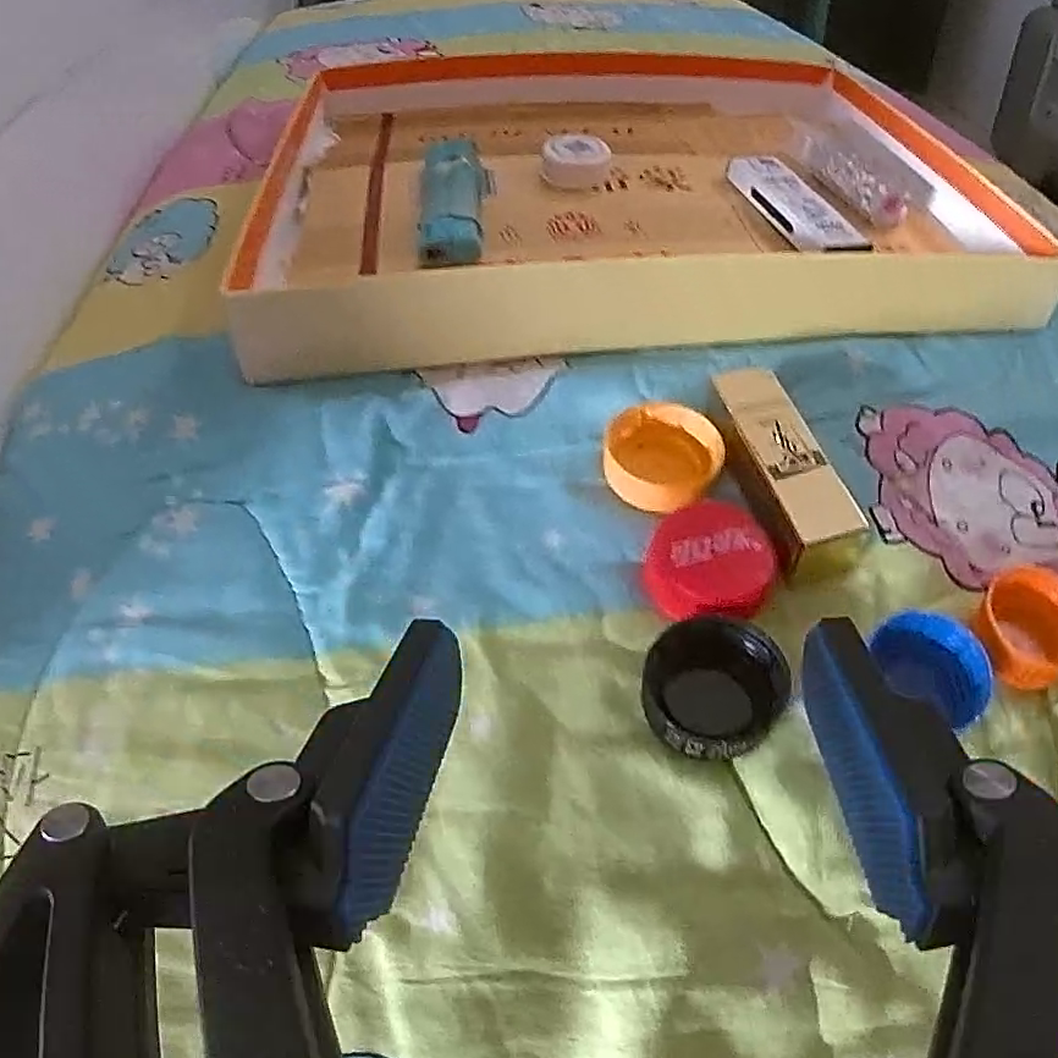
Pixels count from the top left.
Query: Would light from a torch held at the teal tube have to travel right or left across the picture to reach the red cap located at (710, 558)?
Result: Right.
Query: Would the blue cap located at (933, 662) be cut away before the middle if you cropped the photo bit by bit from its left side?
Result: No.
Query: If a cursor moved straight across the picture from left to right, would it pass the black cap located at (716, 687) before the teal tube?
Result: No.
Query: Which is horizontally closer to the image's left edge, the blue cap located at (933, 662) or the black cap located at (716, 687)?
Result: The black cap.
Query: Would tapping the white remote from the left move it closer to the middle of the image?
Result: No.
